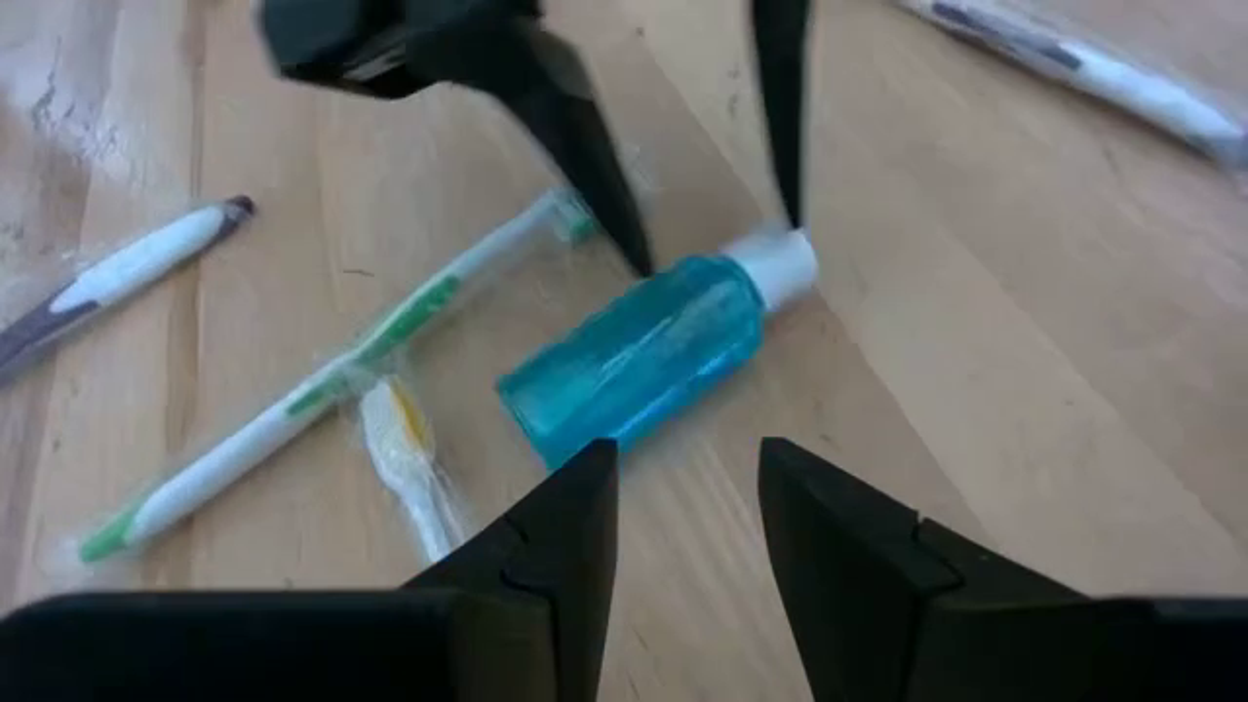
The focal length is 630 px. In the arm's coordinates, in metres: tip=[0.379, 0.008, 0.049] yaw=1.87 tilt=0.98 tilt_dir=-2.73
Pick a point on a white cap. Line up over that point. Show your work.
White cap: at (773, 254)
Where the gripper would land: (708, 550)
Gap right in the image ≈ 0.024 m
Gap up in the image ≈ 0.074 m
Image right, in the arm's axes = (cos(yaw), sin(yaw)) = (cos(1.87), sin(1.87)) = (-0.295, 0.956)
Image up, in the arm's axes = (-sin(yaw), cos(yaw)) = (-0.956, -0.295)
Move = gap right × image right + gap up × image up = 0.024 × (-0.295, 0.956) + 0.074 × (-0.956, -0.295) = (-0.078, 0.001) m
Goal = tip + move = (0.379, 0.008) + (-0.078, 0.001) = (0.301, 0.009) m
Distance to move = √((-0.078)² + 0.001²) = 0.078 m
Already lined up (within 0.02 m)? 0.078 ≥ 0.02, so no
